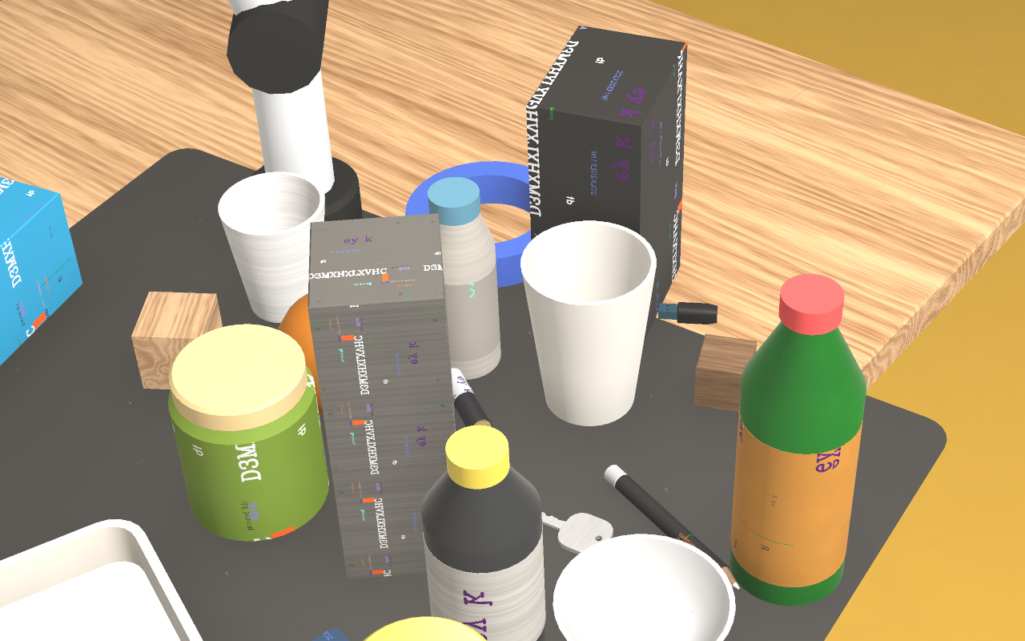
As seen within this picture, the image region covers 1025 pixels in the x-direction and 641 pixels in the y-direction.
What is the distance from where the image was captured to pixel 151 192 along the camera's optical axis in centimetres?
123.4

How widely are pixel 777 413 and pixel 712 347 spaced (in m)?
0.197

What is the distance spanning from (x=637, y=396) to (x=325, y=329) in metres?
0.277

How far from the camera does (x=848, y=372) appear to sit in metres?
0.845

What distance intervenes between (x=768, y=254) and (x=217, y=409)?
0.415 m

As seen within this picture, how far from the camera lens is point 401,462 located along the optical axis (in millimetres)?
898

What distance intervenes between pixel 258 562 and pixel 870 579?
3.111 ft

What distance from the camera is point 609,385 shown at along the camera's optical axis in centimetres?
101.4

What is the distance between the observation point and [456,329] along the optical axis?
1047 millimetres

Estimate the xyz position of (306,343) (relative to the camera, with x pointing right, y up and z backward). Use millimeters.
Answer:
(-118, -13, -1005)

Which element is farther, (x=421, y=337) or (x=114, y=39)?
(x=114, y=39)

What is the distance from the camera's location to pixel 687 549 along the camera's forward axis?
932 millimetres

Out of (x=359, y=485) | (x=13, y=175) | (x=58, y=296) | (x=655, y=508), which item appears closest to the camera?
(x=359, y=485)

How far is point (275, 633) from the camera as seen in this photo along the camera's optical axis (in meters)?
0.927

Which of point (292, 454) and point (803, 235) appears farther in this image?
point (803, 235)

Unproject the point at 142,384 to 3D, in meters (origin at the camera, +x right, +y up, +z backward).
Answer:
(-0.227, -0.039, -1.075)

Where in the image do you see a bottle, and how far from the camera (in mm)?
(468, 276), 1022 mm

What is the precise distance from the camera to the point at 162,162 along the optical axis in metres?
1.262
